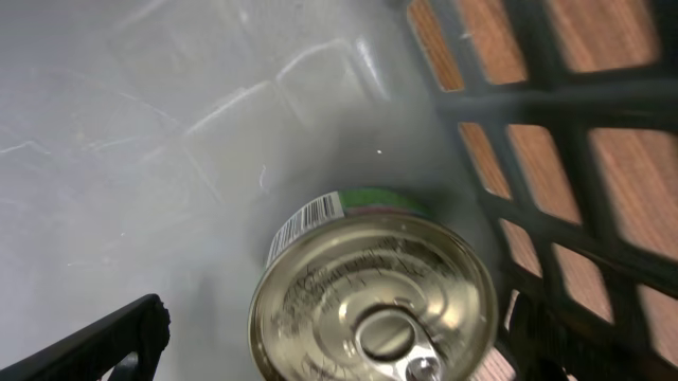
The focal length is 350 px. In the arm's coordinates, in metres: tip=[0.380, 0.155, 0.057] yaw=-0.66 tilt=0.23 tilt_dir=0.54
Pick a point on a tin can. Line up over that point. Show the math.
Tin can: pixel (373, 310)
Spot straight below the gripper: (334, 301)
Offset right in the picture ~ 0.010 m
Offset up in the picture ~ -0.002 m
Picture right, in the arm's axes = (cos(yaw), sin(yaw)) = (cos(-0.66), sin(-0.66)) = (0.790, -0.613)
Picture up, in the arm's axes = (-sin(yaw), cos(yaw)) = (0.613, 0.790)
Move = offset right * picture right + offset up * picture up = 0.010 * (0.790, -0.613) + (-0.002) * (0.613, 0.790) = (0.007, -0.008) m
Target = tip + move = (0.380, 0.155) + (0.007, -0.008) = (0.387, 0.147) m
Distance to move = sqrt(0.007**2 + (-0.008)**2) = 0.011 m
Lined up to begin with (within 0.02 m)? 0.011 < 0.02, so yes
